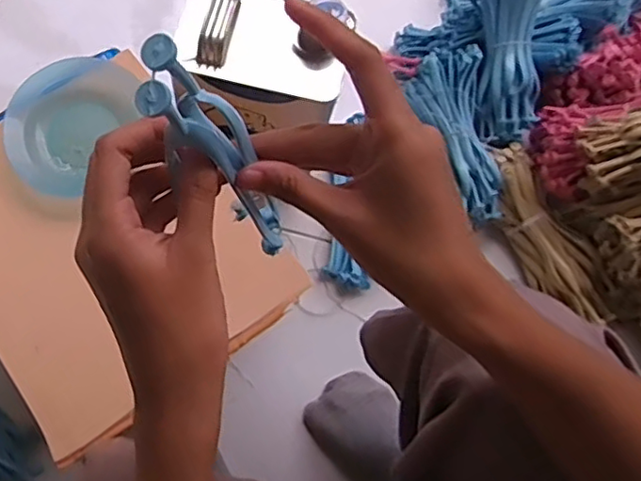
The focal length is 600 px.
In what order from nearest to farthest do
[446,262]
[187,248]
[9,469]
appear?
[187,248] < [446,262] < [9,469]

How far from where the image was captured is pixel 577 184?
0.743 metres

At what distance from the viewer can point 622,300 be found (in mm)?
758

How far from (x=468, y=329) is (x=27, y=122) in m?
0.388

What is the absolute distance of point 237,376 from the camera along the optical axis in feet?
2.305

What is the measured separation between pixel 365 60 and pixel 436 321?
0.113m

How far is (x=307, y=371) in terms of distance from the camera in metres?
0.726

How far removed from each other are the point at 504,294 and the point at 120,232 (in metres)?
0.162

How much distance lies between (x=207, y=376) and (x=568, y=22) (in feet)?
2.291

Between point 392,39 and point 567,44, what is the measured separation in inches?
8.07

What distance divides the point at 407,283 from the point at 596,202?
52.9cm

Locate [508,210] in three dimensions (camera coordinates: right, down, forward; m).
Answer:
(0.205, -0.041, 0.763)

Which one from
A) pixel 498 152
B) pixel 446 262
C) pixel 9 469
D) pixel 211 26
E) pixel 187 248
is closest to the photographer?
pixel 187 248

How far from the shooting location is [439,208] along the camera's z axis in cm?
26.6

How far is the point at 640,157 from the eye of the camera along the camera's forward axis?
2.278 ft

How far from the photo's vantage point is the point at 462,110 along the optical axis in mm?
752

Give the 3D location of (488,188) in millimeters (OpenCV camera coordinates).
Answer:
(179, -64, 738)

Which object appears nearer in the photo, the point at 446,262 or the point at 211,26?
the point at 446,262

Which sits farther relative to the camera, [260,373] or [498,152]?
[498,152]

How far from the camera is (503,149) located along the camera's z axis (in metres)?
0.786

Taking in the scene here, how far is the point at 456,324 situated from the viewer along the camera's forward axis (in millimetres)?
277

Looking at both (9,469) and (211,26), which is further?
(9,469)

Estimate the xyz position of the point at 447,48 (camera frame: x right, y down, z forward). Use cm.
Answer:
(15.0, -24.3, 78.3)
